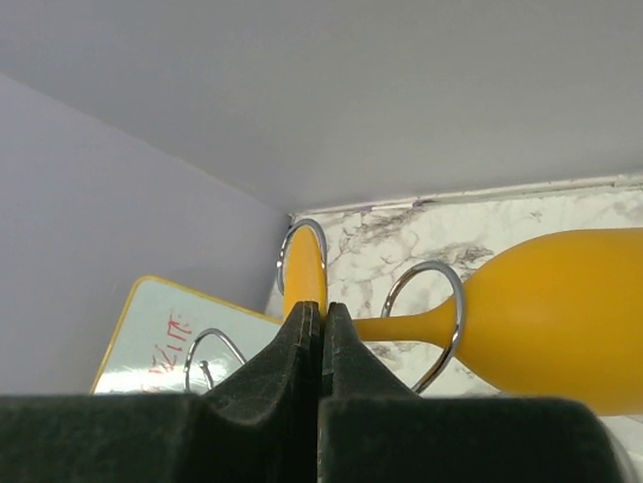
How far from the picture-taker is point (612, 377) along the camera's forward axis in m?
0.152

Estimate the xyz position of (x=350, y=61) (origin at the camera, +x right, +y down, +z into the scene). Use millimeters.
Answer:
(27, -169, 440)

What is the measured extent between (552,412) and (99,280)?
807mm

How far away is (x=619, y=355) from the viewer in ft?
0.494

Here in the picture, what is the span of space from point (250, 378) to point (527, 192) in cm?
55.3

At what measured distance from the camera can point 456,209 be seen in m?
0.633

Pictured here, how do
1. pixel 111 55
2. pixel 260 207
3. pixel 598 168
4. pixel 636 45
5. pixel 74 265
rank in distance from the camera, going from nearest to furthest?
pixel 636 45
pixel 598 168
pixel 111 55
pixel 74 265
pixel 260 207

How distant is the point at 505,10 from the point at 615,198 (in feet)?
0.857

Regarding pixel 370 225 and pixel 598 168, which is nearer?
pixel 598 168

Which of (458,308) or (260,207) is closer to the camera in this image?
(458,308)

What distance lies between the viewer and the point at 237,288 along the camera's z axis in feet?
2.953

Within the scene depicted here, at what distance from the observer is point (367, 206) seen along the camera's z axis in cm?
77.3

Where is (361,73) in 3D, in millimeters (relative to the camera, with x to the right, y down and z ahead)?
(39, -163, 453)

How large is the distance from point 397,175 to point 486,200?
128mm

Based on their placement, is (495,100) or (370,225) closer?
(495,100)

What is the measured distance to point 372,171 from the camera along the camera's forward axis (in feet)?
2.187

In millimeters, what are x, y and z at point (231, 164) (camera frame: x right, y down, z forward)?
(-150, -128, 790)

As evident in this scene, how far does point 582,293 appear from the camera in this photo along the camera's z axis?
15.6cm

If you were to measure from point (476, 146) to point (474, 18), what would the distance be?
197mm

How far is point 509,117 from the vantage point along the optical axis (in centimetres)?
45.5

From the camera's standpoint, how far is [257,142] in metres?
0.675

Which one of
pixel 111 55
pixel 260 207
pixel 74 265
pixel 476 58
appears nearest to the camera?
pixel 476 58

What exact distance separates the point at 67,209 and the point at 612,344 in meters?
0.753
